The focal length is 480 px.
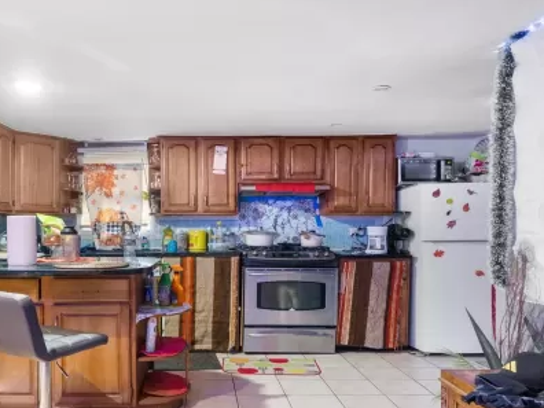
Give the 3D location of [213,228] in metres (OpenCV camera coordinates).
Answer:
(-0.65, 0.27, 5.15)

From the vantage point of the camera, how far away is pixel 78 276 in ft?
8.45

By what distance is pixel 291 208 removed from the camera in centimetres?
525

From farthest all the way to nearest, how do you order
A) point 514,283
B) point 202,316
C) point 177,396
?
1. point 202,316
2. point 177,396
3. point 514,283

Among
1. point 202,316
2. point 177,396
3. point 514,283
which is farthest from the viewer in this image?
point 202,316

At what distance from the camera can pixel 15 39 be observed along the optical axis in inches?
95.7

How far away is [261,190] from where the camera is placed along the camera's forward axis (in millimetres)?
4959

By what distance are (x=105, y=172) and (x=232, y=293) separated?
6.40 feet

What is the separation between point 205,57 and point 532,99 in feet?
5.34

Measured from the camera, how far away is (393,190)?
5.09 m

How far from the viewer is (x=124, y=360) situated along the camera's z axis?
8.76 ft

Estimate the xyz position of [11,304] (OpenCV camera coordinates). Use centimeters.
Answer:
(-104, 40, 177)

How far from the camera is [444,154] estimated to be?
5.33 m

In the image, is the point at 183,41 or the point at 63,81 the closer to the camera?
the point at 183,41

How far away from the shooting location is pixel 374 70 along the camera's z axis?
3.19 meters

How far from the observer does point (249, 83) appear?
10.8ft

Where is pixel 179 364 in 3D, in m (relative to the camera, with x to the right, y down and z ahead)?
(-0.81, 1.39, 4.01)

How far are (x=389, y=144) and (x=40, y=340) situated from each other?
406 centimetres

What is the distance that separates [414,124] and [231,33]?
8.79 feet

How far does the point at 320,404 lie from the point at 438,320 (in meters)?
1.83

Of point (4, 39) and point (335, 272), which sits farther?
point (335, 272)

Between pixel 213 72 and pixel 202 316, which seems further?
pixel 202 316

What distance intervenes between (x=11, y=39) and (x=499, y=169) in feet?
8.24
